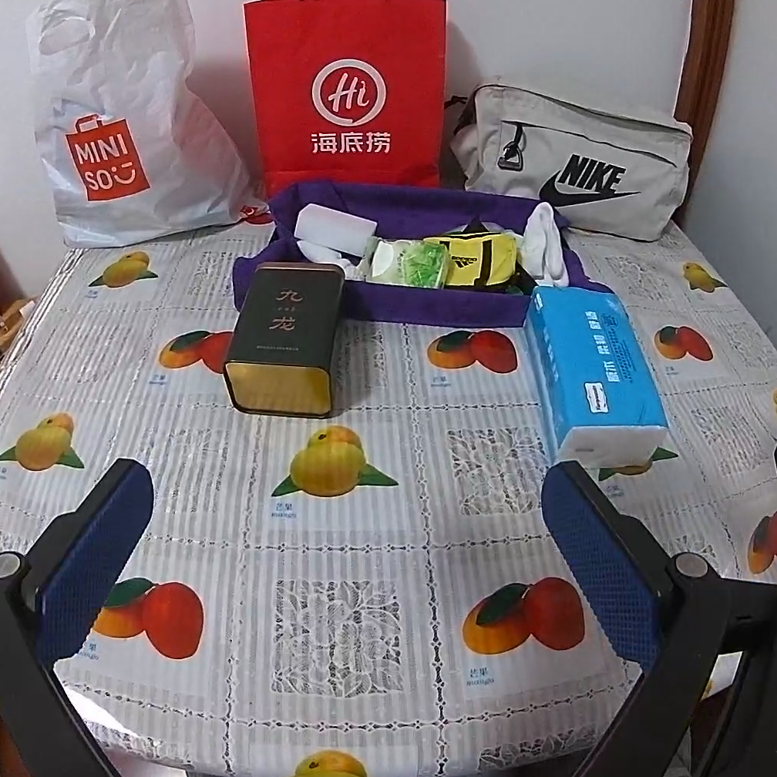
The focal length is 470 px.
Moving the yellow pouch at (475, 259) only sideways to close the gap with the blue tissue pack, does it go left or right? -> Right
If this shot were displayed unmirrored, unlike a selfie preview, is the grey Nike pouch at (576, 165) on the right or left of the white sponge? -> Right
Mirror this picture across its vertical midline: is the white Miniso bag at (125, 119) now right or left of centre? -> Right
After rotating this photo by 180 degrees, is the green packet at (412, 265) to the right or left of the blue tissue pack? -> Right
